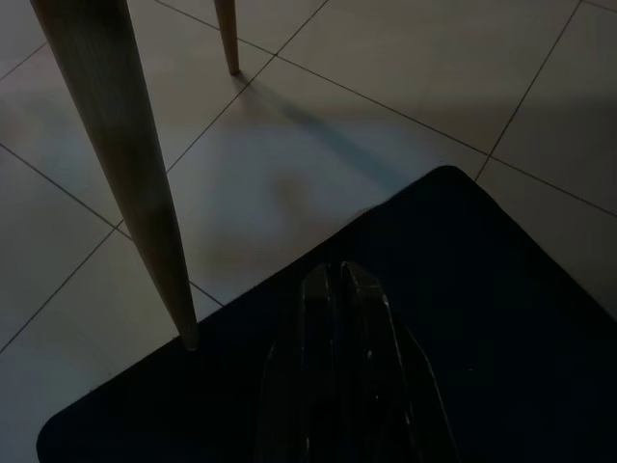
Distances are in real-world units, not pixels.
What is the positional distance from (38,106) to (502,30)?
111.0 centimetres

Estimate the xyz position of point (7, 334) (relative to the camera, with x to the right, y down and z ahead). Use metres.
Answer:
(-0.521, 0.181, 0.659)

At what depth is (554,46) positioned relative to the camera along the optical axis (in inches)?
35.54

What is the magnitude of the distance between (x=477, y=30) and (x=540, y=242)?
0.541 metres

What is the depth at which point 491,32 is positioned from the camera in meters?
0.922

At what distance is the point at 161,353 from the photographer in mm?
652

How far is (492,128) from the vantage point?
83.8cm

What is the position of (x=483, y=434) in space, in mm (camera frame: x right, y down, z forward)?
(279, 327, 606)

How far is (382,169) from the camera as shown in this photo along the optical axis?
81.1cm

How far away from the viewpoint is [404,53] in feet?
2.975

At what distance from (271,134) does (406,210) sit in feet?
1.097

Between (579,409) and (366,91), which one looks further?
(366,91)

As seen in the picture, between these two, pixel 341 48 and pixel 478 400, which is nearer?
pixel 478 400

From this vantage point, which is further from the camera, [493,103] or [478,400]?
[493,103]

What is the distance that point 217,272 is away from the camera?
70.9cm

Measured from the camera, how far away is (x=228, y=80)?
2.902 feet

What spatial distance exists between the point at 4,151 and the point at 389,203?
85.4 centimetres
